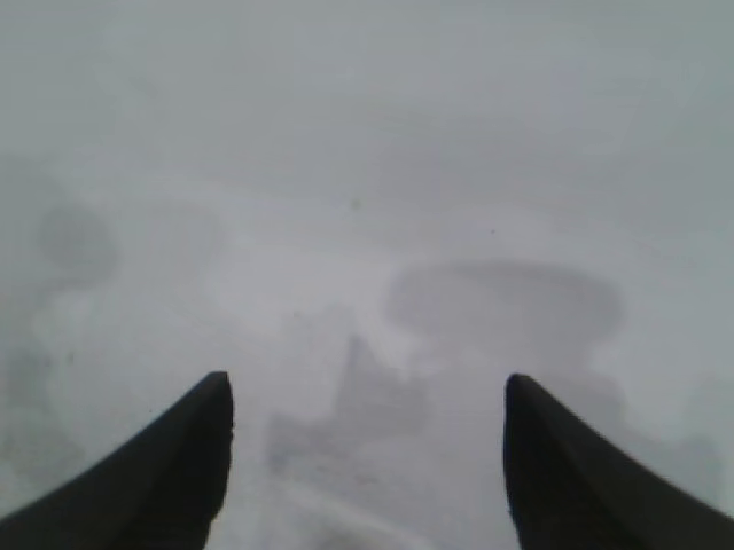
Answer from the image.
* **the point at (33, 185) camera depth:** 281mm
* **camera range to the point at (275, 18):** 271mm
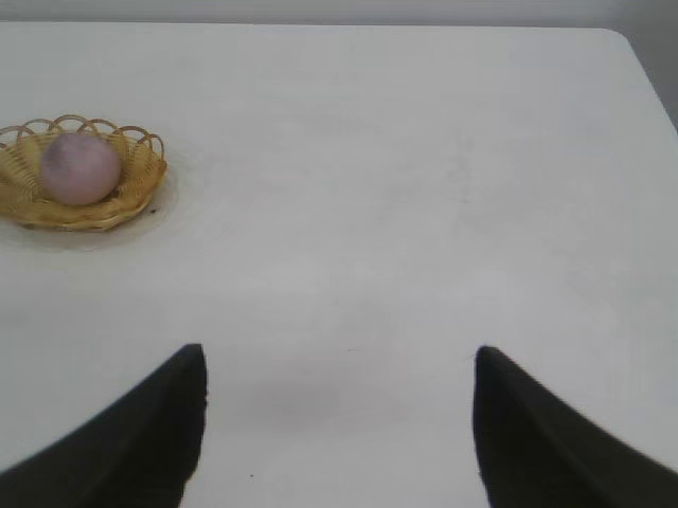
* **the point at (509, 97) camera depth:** 575mm
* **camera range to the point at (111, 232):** 463mm
